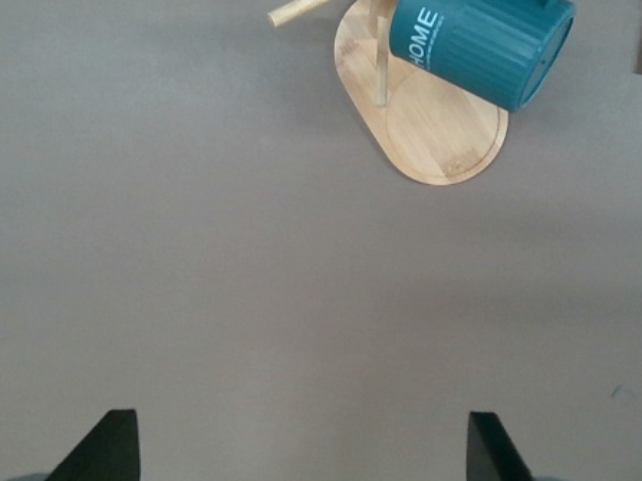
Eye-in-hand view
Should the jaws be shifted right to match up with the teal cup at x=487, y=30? yes
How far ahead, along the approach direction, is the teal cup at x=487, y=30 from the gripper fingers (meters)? 0.189 m in the pointing direction.
